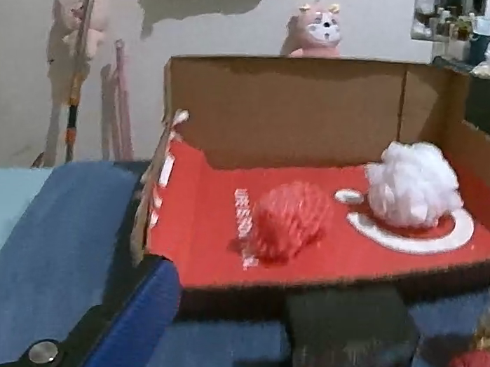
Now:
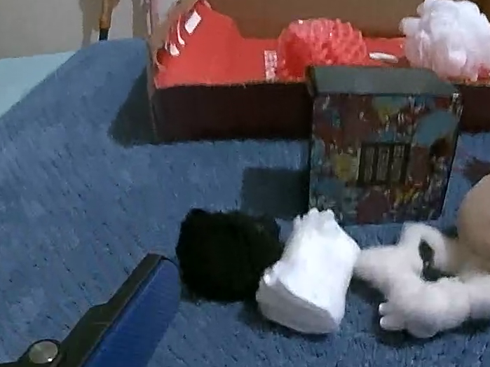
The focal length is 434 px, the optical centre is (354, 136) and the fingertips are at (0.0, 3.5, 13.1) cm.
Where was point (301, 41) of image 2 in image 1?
[273, 216]
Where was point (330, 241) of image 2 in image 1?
out of view
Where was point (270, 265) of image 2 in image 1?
out of view
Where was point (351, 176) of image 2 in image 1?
out of view
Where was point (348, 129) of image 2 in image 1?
[321, 364]
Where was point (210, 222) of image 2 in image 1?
out of view
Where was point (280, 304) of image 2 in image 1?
out of view
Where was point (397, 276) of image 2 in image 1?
out of view
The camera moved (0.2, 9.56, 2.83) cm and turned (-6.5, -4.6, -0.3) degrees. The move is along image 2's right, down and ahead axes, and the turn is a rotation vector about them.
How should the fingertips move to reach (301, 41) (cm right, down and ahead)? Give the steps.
Same point in image 1: (273, 216)
Lens distortion: small
Corrected for the turn = (273, 216) rotated by (6.5, 4.6, 0.3) degrees = (309, 165)
Disparity in y = 165 - 41 = 124 px
Pixels from centre = 165 - 136 = 29 px
Depth = (focal length * move down - pixels from centre * move ahead) / disparity = (434 * 9.56 - 29 * 2.83) / 124 = (4149.04 - 82.07) / 124 = 4066.97 / 124 = 32.8 cm
Right of the camera ≈ -4.1 cm
Down from the camera ≈ -7.4 cm
From the fingertips = (right, down, depth) - fingertips = (-4.1, -7.4, 32.8) - (0.0, 3.5, 13.1) = (-4.1, -10.9, 19.7) cm
If I closed now, would that point be between the fingertips? no
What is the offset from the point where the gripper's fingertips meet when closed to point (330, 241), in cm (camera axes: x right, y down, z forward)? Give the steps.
Same point in image 1: out of view, so can't triangulate
Depth by eye ≈ 16.1 cm
Right of the camera = (x - centre x) * depth / focal length = (330 - 354) * 16.1 / 434 = -0.9 cm
Down from the camera = (y - centre y) * depth / focal length = (241 - 136) * 16.1 / 434 = 3.9 cm
From the fingertips = (right, down, depth) - fingertips = (-0.9, 3.9, 16.1) - (0.0, 3.5, 13.1) = (-0.9, 0.4, 3.0) cm
If I closed now, would that point be between the fingertips? no
